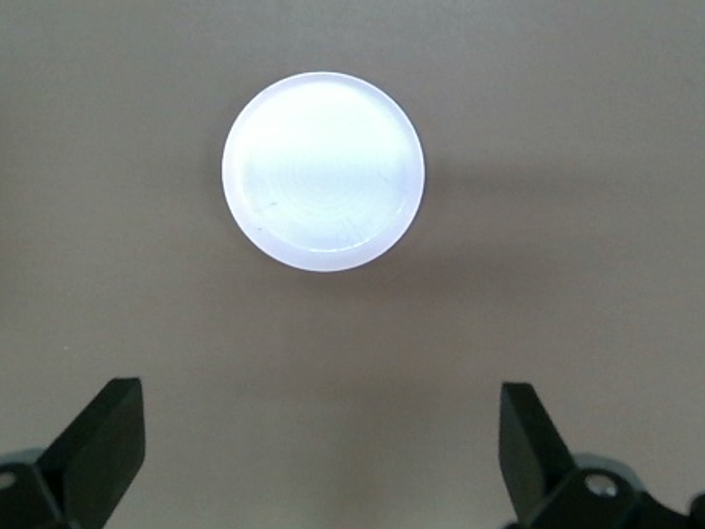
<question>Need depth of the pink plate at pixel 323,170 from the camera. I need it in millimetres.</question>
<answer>Approximately 571 millimetres.</answer>
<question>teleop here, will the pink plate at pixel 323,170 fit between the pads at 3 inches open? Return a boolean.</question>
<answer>false</answer>
